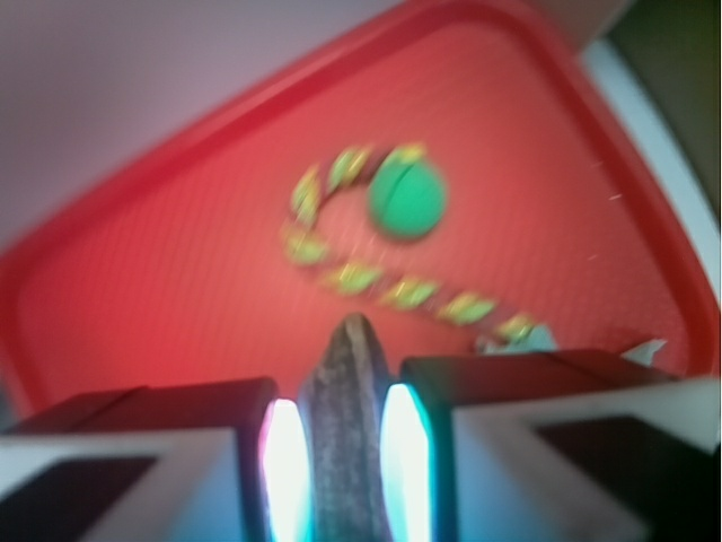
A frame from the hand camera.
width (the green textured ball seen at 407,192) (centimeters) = 4.0
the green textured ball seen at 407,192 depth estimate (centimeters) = 18.5
